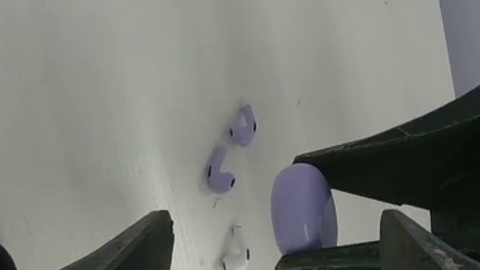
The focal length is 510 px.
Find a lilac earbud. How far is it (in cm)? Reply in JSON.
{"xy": [219, 181], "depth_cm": 32.0}
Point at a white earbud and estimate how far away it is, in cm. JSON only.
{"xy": [237, 260], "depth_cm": 32.4}
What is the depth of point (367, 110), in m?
0.505
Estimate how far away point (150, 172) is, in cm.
28.7
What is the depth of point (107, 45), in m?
0.274
